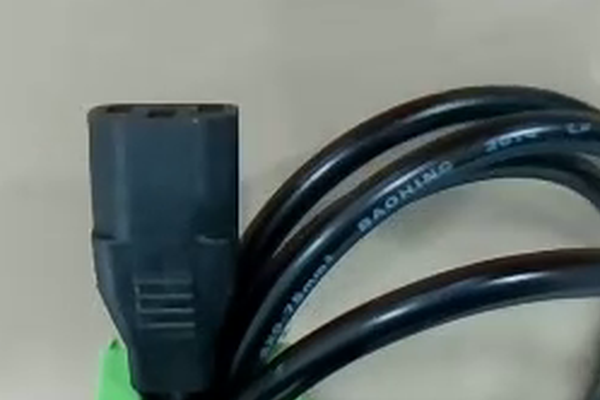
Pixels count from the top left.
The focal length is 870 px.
(1) the black plug, width
Options: 6 mm | 3 mm | 21 mm | 11 mm
Solution: 21 mm
(2) The black plug — how long is it?
Options: 44 mm | 93 mm | 21 mm | 196 mm
Solution: 44 mm
(3) Depth to the black plug, please.
Options: 235 mm | 124 mm | 446 mm
Solution: 124 mm
